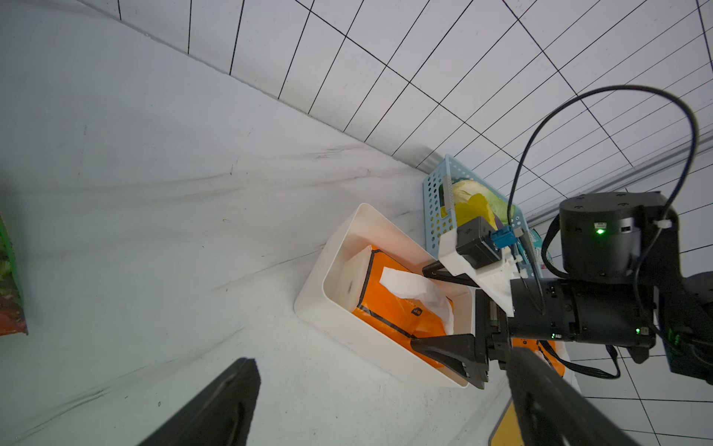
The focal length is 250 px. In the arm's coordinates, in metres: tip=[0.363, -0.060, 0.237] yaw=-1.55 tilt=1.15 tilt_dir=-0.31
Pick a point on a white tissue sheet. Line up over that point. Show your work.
White tissue sheet: pixel (407, 285)
Spot straight below the gripper: (239, 384)
Gap right in the image ≈ 0.137 m
Gap up in the image ≈ 0.091 m
Image right, in the arm's axes = (cos(yaw), sin(yaw)) = (cos(-1.55), sin(-1.55)) = (0.021, -1.000)
Image up, in the arm's axes = (-sin(yaw), cos(yaw)) = (1.000, 0.021)
Move = gap right · image right + gap up · image up = 0.137 · (0.021, -1.000) + 0.091 · (1.000, 0.021) = (0.094, -0.135) m
New position = tip + move = (0.363, -0.060) + (0.094, -0.135) = (0.457, -0.195) m
Length of the move = √(0.094² + (-0.135)²) = 0.165 m
Lined up to begin with (within 0.02 m)? 0.165 ≥ 0.02, so no
